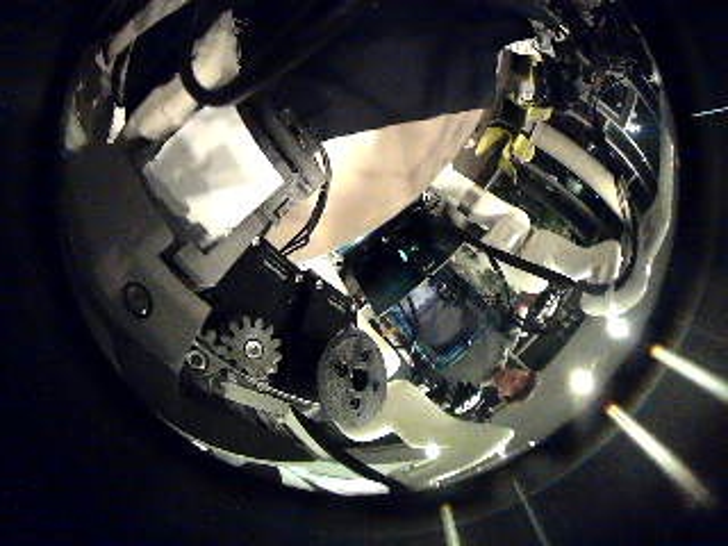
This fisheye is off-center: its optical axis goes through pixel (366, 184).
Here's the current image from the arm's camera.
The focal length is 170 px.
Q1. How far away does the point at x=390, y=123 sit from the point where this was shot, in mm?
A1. 228 millimetres.

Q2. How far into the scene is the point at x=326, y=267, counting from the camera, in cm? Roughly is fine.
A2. 37 centimetres.

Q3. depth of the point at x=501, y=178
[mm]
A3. 3380 millimetres.

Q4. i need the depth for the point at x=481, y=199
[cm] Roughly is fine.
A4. 41 centimetres.

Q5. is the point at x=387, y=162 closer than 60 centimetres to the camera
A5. Yep.

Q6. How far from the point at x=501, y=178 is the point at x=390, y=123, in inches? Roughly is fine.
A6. 175 inches.

